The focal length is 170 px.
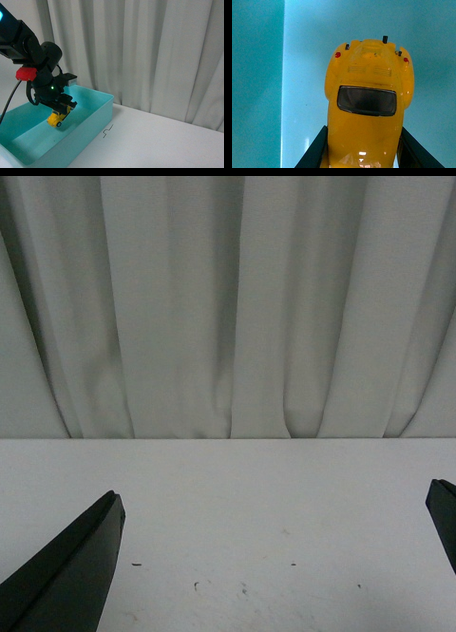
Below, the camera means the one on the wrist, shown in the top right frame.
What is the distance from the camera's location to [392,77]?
7.6cm

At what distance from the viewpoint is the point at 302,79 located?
0.171 metres

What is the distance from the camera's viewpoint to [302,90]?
170 mm

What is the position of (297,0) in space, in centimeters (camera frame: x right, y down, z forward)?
(-4.7, -8.4, 17.3)

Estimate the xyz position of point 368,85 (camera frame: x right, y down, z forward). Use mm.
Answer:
(11, 1, 75)

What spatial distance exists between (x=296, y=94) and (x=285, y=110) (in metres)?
0.021

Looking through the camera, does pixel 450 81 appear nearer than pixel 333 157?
No

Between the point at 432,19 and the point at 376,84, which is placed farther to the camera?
the point at 432,19

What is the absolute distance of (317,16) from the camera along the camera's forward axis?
17.1 centimetres

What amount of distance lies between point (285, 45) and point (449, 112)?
0.558 ft

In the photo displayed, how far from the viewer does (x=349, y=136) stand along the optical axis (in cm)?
7.5

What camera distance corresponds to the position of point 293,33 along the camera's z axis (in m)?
0.174

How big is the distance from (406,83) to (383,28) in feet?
0.312

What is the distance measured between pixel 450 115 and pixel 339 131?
125 millimetres

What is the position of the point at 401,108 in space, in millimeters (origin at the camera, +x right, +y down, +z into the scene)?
(26, 11, 76)

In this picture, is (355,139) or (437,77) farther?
(437,77)

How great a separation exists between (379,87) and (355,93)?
11mm

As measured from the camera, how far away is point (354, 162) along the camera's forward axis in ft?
0.252

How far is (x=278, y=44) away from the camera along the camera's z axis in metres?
0.165

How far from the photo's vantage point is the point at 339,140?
0.251 ft
